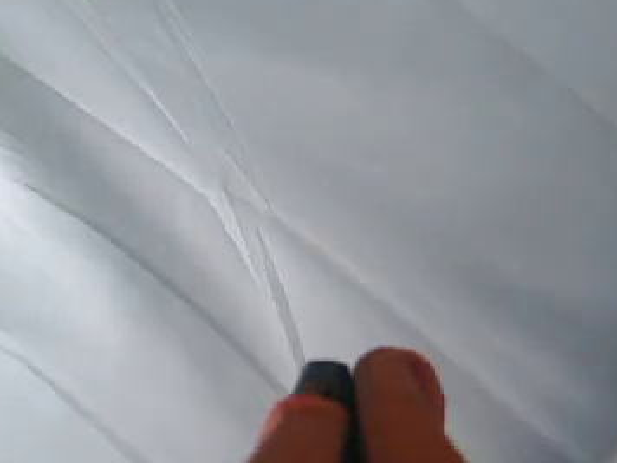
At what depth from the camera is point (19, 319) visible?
84.7 centimetres

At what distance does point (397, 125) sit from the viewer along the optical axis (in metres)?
0.725

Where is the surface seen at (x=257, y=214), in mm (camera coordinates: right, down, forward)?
(-46, -16, 770)

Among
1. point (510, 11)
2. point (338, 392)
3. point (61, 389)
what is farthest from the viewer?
point (61, 389)

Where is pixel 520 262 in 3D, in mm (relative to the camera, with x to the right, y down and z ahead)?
(185, 27, 737)

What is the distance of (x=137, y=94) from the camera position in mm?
746

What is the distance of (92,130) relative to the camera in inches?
30.03

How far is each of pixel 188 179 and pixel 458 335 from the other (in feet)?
0.926

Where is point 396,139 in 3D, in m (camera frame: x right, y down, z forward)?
(0.075, -0.079, 0.729)

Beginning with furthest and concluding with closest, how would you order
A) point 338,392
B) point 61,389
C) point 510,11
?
point 61,389, point 510,11, point 338,392

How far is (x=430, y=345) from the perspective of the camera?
0.788 meters

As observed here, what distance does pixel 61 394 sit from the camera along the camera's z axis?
86.3 centimetres

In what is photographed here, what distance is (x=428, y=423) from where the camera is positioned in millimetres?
97

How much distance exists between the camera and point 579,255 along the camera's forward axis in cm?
72.4

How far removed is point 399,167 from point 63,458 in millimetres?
461

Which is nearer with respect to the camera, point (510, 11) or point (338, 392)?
point (338, 392)

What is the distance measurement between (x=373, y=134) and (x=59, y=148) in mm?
280

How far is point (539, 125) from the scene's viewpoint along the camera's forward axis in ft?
2.306

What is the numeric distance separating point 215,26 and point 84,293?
0.288 meters

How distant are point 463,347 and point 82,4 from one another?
44.9cm

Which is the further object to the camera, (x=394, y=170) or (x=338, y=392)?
(x=394, y=170)

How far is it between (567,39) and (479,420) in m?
0.359
